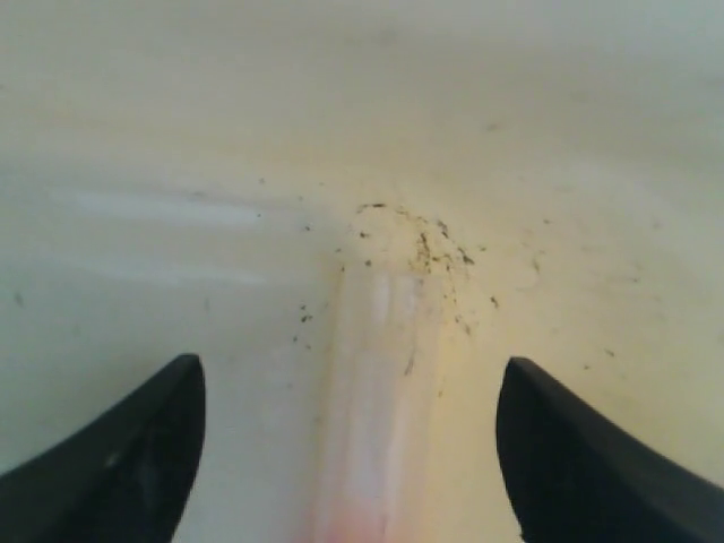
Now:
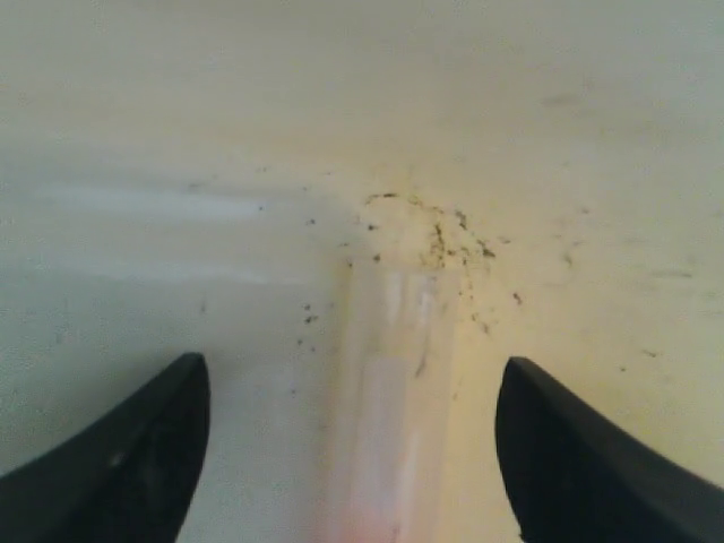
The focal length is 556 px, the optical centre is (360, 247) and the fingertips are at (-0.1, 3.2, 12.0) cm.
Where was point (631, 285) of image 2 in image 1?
[588, 288]
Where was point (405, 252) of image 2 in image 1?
[394, 258]
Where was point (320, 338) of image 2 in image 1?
[315, 336]
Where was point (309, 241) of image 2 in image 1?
[304, 246]
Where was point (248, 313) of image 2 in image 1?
[246, 312]
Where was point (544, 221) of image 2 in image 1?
[516, 231]
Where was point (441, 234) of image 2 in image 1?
[426, 242]
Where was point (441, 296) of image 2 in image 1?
[427, 299]
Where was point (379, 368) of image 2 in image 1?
[370, 365]
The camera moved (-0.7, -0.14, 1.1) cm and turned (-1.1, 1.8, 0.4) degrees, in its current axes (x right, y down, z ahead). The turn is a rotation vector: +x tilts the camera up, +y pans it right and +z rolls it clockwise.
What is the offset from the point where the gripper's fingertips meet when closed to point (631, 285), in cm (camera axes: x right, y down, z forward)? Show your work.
Same point in image 1: (588, 288)
Lens distortion: small
Without the rotation = (588, 288) rotated by (1.1, -1.8, -0.4) degrees = (568, 275)
Shift in x = 568 - 631 = -63 px
Pixels from centre = 568 - 360 = 208 px
Depth = (focal length × move right - pixels from centre × move ahead) / shift = (556 × (-0.7) - 208 × 1.1) / (-63) = (-389.2 - 228.8) / (-63) = -618 / (-63) = 9.8 cm
Right of the camera = (x - centre x) × depth / focal length = (631 - 360) × 9.8 / 556 = 4.8 cm
Down from the camera = (y - centre y) × depth / focal length = (285 - 247) × 9.8 / 556 = 0.7 cm
From the fingertips = (right, down, depth) - fingertips = (4.8, 0.7, 9.8) - (-0.1, 3.2, 12.0) = (4.9, -2.5, -2.2) cm
If I closed now, would that point be between the fingertips? no
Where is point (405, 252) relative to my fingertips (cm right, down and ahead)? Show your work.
Same point in image 1: (394, 258)
Lens distortion: small
Without the rotation = (394, 258) rotated by (1.1, -1.8, -0.4) degrees = (377, 247)
Shift in x = 377 - 405 = -28 px
Pixels from centre = 377 - 360 = 17 px
Depth = (focal length × move right - pixels from centre × move ahead) / shift = (556 × (-0.7) - 17 × 1.1) / (-28) = (-389.2 - 18.7) / (-28) = -407.9 / (-28) = 14.6 cm
Right of the camera = (x - centre x) × depth / focal length = (405 - 360) × 14.6 / 556 = 1.2 cm
Down from the camera = (y - centre y) × depth / focal length = (252 - 247) × 14.6 / 556 = 0.1 cm
From the fingertips = (right, down, depth) - fingertips = (1.2, 0.1, 14.6) - (-0.1, 3.2, 12.0) = (1.3, -3.1, 2.6) cm
If I closed now, would that point be between the fingertips? no
